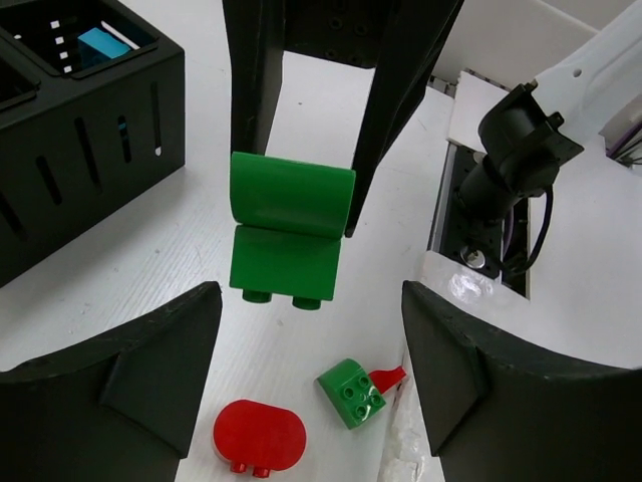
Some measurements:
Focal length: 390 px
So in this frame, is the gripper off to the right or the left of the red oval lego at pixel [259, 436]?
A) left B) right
B
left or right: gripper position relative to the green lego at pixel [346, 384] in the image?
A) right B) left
B
